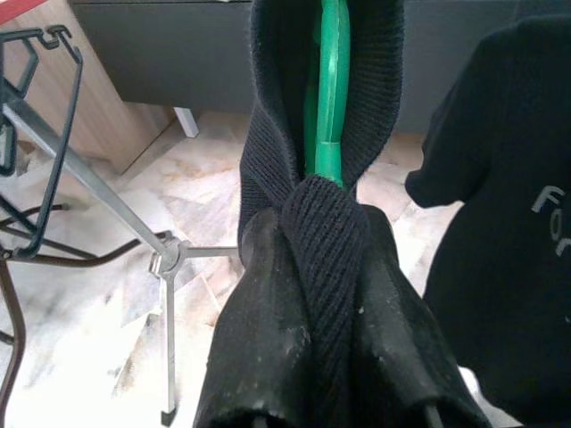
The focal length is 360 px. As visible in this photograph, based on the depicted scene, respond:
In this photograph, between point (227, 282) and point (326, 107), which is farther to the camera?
point (227, 282)

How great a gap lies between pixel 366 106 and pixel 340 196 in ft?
0.092

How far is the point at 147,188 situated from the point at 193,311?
1.771 ft

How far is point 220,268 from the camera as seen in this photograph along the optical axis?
0.998 m

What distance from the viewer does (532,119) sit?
0.289 meters

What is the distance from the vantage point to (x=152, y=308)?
3.105 ft

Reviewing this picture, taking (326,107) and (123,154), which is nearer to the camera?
(326,107)

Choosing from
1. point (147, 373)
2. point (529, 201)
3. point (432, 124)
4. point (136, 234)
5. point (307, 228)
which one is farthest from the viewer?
point (147, 373)

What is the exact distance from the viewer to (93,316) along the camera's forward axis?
3.119 ft

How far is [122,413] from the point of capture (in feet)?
2.560

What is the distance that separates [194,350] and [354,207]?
878mm

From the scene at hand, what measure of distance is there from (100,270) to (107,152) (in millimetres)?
439

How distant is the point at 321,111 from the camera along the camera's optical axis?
87 millimetres

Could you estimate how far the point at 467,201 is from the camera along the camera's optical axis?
0.408m

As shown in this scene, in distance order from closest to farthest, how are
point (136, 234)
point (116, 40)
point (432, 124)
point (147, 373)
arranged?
point (432, 124) < point (136, 234) < point (147, 373) < point (116, 40)

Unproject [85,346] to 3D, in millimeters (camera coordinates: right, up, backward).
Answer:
(-503, -334, -897)

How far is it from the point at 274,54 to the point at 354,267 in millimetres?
55

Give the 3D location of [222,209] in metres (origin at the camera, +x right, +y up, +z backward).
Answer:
(-0.198, 0.014, -1.145)

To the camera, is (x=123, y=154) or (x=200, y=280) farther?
(x=123, y=154)

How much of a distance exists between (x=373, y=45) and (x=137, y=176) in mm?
1355

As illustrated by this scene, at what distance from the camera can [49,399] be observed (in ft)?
2.692

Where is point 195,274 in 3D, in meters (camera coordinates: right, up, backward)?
(-0.248, -0.167, -1.001)

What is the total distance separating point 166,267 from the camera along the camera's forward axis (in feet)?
2.246
